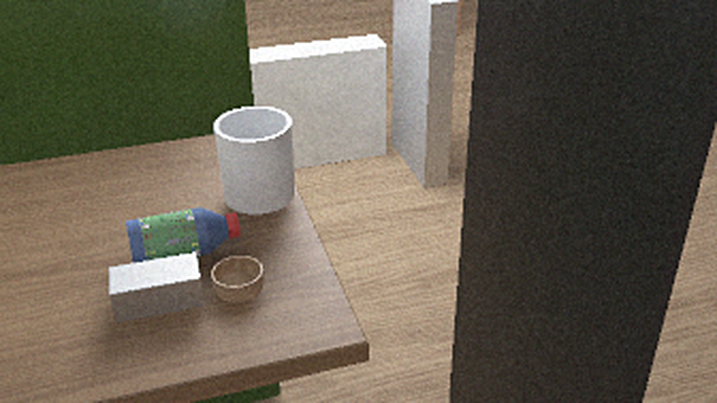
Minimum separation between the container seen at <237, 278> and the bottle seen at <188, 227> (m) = 0.030
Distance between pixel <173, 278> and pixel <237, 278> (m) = 0.083
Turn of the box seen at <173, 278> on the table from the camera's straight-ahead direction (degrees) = 74
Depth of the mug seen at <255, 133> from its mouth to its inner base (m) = 0.101
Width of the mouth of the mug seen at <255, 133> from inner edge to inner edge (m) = 0.088
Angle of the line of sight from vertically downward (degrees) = 57
